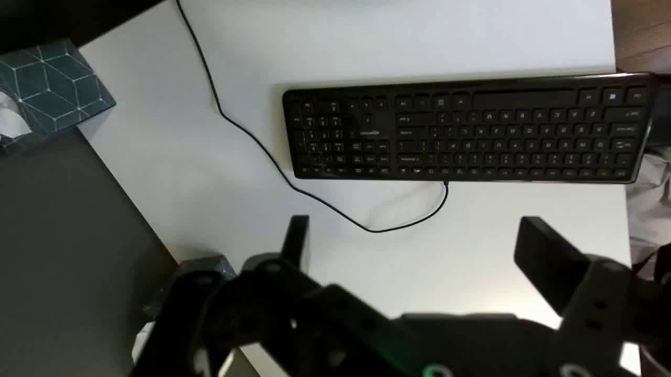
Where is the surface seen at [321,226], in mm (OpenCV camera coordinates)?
(-28, 63, 661)

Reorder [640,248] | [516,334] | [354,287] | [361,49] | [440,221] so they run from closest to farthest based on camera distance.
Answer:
1. [516,334]
2. [361,49]
3. [440,221]
4. [354,287]
5. [640,248]

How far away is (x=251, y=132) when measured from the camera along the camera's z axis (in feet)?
1.958

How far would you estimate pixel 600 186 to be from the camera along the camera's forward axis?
19.92 inches

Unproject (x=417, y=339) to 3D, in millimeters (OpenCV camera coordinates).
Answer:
(16, 31, 79)

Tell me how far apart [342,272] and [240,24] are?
0.443m

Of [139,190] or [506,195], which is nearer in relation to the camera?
[506,195]

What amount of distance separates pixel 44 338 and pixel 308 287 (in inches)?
25.92

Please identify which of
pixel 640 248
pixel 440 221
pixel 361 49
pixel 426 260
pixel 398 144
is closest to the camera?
pixel 361 49

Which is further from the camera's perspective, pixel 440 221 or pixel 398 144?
pixel 440 221

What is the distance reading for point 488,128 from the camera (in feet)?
1.596

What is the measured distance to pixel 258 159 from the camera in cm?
62.2

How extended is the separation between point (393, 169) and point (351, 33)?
0.189m

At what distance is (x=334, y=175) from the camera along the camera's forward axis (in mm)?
573

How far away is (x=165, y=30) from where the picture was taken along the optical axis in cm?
54.3

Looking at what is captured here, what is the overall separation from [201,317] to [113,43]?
2.030ft

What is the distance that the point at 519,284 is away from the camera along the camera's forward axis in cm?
62.4

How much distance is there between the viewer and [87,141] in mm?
690

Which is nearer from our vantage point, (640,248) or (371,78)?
(371,78)

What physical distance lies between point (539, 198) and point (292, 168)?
365 millimetres

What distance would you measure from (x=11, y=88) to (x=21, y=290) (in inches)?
11.18

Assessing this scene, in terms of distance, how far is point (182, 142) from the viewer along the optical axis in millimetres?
641

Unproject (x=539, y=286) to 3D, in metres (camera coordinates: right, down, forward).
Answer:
(0.074, 0.036, 0.142)
